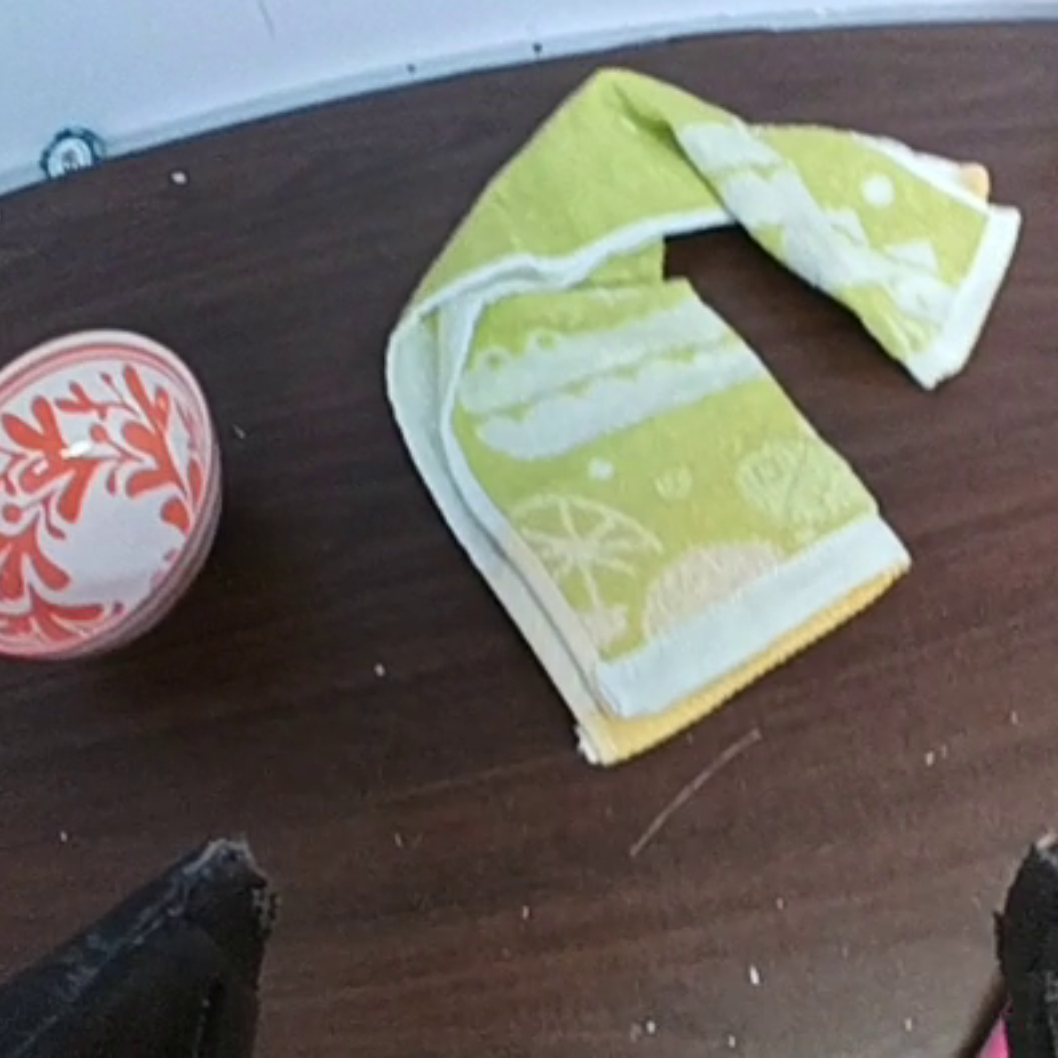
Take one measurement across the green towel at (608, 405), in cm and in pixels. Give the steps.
True size ~ 17.7 cm
Opposite edges: (393, 333), (866, 492)
Size in the image = sqrt((866 - 393)**2 + (492 - 333)**2) = 499 px
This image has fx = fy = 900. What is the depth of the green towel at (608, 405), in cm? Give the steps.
Depth = focal length * true size / size in the image = 900 * 17.7 / 499 = 31.9 cm
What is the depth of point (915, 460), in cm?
31.9
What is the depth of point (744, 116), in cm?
40.8
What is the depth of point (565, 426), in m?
0.317
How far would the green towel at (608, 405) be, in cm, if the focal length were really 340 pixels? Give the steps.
Depth = focal length * true size / size in the image = 340 * 17.7 / 499 = 12.1 cm
